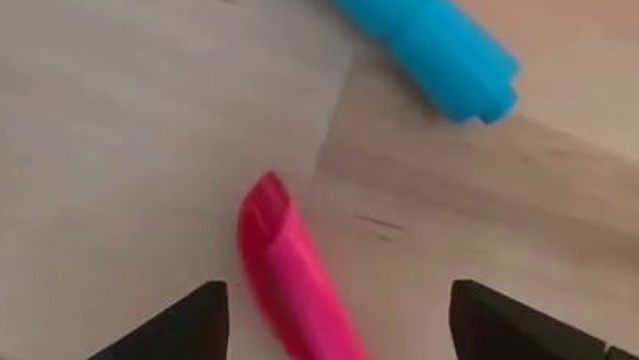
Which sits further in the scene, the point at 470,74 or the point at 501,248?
the point at 501,248

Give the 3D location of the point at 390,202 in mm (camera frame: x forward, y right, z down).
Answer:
(128, 17, 6)

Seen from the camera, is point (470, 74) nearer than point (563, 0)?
Yes

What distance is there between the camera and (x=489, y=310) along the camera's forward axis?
0.289ft

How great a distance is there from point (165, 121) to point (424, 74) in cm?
5.8

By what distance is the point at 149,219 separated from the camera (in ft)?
0.394

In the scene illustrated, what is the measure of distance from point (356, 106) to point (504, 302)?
56mm

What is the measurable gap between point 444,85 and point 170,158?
6.2cm

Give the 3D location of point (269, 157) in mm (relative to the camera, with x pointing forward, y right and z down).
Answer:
(123, -12, -5)

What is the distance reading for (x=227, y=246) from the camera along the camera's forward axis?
0.123 meters

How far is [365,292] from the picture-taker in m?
0.128

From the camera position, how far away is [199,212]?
0.399ft

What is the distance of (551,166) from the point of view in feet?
0.436

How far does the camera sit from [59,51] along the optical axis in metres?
0.116

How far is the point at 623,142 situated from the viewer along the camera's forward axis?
0.444ft

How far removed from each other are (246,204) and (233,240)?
0.44 inches

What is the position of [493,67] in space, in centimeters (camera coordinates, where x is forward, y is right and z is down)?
(10.9, 3.5, -2.2)

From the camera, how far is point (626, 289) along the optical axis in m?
0.138

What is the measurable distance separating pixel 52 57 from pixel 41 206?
0.109 ft

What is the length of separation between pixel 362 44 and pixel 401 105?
1.7cm
